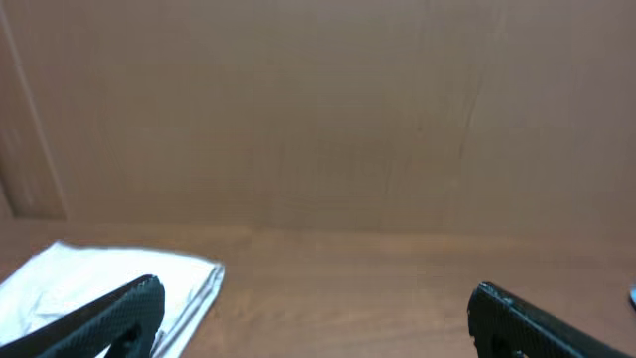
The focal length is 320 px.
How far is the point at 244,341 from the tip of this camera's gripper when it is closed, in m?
0.388

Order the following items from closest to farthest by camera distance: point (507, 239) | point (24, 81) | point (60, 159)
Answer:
point (24, 81)
point (60, 159)
point (507, 239)

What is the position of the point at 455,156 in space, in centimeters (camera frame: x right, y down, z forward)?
(28.3, -4.8, 66.7)

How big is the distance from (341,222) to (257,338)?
328 millimetres

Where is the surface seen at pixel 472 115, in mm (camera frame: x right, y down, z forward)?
(303, -126, 634)

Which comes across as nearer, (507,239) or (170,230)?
(170,230)

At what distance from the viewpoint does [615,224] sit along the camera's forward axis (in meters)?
0.767

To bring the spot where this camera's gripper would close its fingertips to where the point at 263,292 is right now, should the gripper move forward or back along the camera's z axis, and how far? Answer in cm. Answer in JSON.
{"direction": "forward", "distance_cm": 41.7}

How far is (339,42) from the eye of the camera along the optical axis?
1.815 ft

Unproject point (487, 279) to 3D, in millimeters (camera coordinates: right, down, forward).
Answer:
(312, 185, 593)

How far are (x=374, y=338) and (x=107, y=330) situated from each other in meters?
0.439

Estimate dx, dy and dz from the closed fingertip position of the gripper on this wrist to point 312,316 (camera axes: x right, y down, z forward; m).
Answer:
(-0.009, 0.169, 0.382)

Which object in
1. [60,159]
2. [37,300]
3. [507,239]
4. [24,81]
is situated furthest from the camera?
[507,239]

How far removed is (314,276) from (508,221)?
0.487m

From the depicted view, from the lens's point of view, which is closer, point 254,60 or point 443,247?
point 254,60

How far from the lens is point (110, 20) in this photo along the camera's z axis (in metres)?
0.506

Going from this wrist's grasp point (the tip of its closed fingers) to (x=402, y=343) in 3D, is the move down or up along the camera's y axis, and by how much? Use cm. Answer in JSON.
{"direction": "down", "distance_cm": 19.3}

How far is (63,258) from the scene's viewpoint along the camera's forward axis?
19.27 inches

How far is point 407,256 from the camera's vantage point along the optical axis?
64.3 cm

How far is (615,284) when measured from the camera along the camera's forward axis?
2.017 feet

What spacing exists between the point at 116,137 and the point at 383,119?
0.499m

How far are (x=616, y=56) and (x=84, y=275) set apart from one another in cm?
98.2

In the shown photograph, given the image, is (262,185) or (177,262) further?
(262,185)

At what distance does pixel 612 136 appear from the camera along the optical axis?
0.678 meters

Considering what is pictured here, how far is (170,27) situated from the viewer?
1.702ft

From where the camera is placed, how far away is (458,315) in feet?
1.652

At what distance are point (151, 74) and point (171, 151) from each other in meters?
0.142
